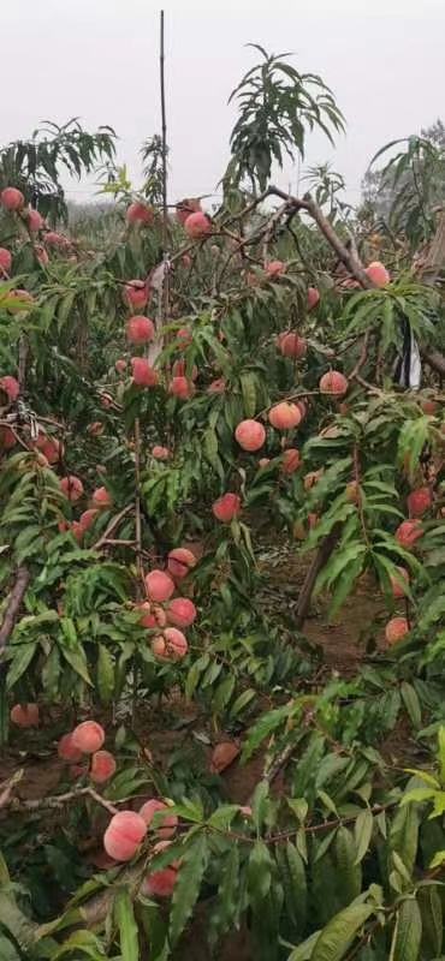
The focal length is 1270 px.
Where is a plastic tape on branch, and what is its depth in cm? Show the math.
Position in the image: (409, 360)
Endpoints: (405, 317), (413, 389)
Size in the image = √((413 − 405)² + (389 − 317)²) = 72 px
Actual size ≈ 23.9 cm
Depth = focal length × actual size / size in the image = 1270 × 23.9 / 72 = 421.6 cm
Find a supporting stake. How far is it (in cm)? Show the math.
Position in the image: (164, 178)
Endpoints: (161, 10), (166, 322)
Size in the image = √((166 − 161)² + (322 − 10)²) = 312 px
Actual size ≈ 101.0 cm
Depth = focal length × actual size / size in the image = 1270 × 101.0 / 312 = 411.1 cm
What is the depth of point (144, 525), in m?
4.16
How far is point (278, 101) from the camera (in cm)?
566.0
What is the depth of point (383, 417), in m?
3.53
